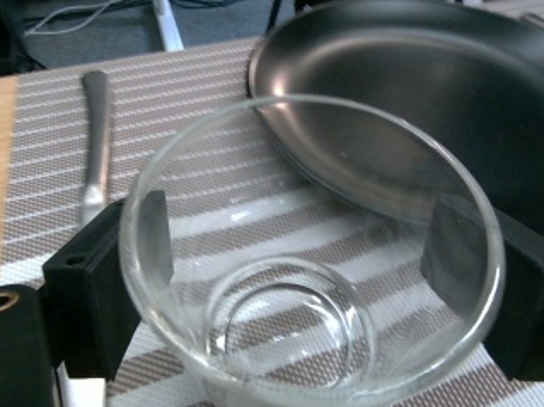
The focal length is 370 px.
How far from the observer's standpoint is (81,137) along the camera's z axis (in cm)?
20.5

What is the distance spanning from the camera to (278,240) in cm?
14.2

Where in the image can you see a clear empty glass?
(311, 281)

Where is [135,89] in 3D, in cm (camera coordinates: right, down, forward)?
(-8.7, -7.3, 23.5)

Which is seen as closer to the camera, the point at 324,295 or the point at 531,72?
the point at 324,295

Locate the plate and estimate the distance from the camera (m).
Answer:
[447, 109], 0.223 m

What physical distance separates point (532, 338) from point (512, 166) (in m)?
0.153

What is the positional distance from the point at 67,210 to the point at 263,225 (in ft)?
0.334

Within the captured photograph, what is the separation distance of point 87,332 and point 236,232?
6.7cm

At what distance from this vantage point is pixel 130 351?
136mm

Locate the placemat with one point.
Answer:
(200, 109)

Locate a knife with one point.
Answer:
(98, 128)

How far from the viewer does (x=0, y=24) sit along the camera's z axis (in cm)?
102.2

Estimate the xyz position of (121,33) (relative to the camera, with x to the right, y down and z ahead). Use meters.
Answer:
(-0.577, -0.656, 1.403)

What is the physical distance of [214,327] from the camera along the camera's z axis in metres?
0.128

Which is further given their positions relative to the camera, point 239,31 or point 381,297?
point 239,31

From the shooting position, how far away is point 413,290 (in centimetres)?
10.3

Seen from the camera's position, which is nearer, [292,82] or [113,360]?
[113,360]

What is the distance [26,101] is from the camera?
0.224 meters

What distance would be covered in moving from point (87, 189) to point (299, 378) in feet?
0.419

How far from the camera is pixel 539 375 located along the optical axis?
7.2 cm
